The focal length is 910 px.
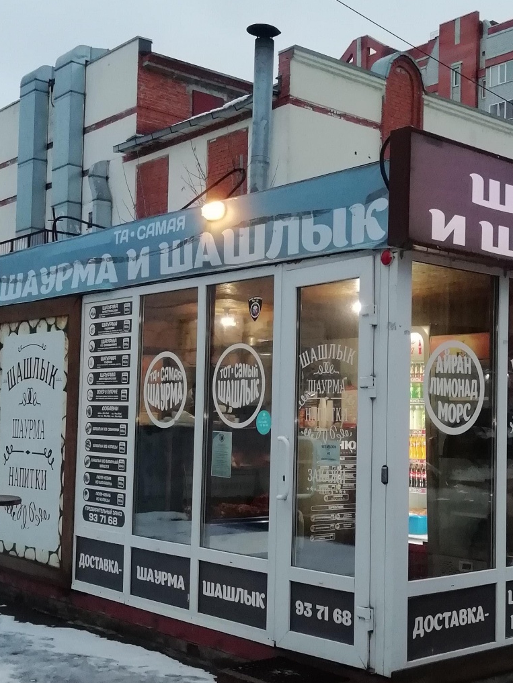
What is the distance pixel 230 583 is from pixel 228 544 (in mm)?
263

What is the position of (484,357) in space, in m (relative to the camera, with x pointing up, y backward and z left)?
(-0.10, -5.57, -1.41)

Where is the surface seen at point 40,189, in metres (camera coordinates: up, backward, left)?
(4.17, -25.78, 5.90)

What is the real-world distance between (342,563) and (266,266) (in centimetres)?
196

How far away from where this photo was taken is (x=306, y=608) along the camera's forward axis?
5.33m

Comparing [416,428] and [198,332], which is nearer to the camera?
[416,428]

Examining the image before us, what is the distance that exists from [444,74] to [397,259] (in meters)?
43.2

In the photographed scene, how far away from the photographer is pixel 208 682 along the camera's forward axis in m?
5.62

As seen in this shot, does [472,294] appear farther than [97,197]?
No

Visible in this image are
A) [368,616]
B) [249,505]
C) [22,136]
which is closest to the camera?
[368,616]

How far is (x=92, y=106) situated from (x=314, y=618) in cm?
2121

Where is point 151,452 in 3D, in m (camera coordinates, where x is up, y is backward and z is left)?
(-0.83, -6.87, 0.78)

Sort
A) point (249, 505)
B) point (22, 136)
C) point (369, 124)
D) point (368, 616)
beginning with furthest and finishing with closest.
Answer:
point (22, 136)
point (369, 124)
point (249, 505)
point (368, 616)

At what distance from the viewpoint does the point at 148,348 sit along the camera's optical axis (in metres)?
7.00

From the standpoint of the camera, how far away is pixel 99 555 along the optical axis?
23.6ft

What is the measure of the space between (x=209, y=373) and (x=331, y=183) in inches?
66.1

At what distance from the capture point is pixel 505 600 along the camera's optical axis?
5.46m

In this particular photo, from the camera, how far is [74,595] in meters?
7.44

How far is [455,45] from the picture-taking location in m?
45.7

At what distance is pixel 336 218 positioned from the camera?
17.6 ft

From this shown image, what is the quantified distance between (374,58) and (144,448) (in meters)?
37.4

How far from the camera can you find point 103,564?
23.5 ft

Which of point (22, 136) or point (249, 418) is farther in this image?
point (22, 136)
